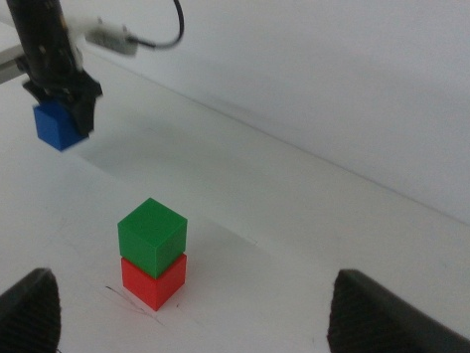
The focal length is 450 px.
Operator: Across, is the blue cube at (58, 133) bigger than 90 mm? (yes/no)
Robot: no
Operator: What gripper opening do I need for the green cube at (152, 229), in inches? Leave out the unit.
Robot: 2.8
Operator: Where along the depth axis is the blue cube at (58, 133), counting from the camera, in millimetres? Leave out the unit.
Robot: 580
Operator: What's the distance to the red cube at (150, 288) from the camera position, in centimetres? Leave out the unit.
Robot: 47.6
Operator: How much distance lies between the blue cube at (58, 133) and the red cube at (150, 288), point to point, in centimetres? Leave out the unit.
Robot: 23.8
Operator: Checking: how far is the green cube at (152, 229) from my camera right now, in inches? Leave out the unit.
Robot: 17.3
